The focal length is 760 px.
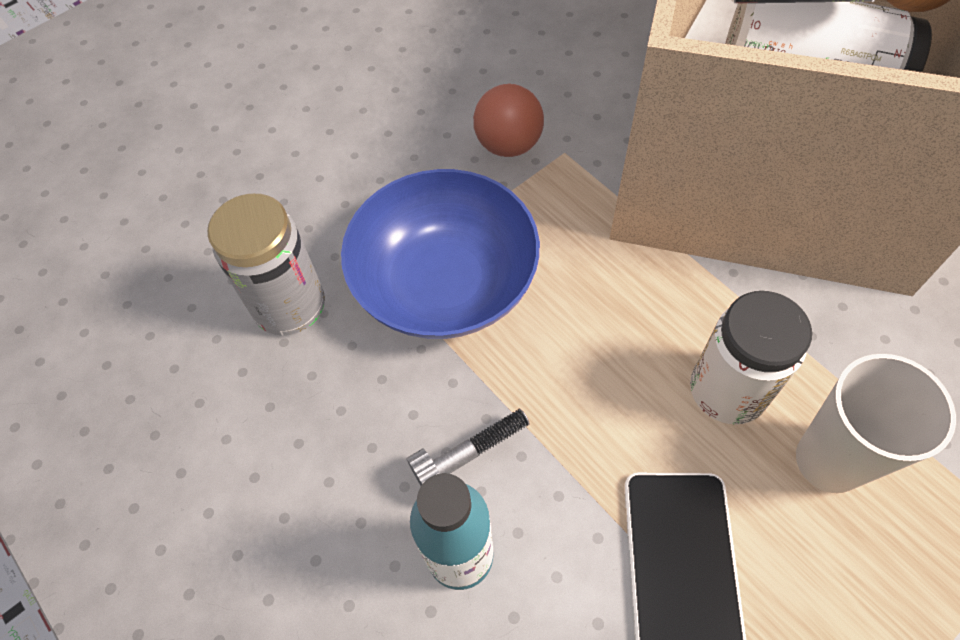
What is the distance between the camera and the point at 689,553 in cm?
54.3

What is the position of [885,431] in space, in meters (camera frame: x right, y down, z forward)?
(0.292, 0.080, 0.544)

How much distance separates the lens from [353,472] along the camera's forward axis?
589mm

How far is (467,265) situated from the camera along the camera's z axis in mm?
671

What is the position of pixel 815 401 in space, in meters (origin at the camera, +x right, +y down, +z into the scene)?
(0.267, 0.065, 0.602)

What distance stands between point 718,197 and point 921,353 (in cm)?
21.4

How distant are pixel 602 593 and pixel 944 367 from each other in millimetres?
336

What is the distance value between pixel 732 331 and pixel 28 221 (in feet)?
2.11

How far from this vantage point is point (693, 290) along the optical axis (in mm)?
655

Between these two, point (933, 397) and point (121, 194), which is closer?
point (933, 397)

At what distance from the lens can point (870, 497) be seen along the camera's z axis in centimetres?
56.5

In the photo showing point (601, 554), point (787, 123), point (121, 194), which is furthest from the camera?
point (121, 194)

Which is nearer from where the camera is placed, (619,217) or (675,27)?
(619,217)

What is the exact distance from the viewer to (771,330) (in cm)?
51.0

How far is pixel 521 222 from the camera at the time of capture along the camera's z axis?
0.65 meters

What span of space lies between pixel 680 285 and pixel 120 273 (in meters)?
0.50

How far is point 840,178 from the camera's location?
1.796 ft
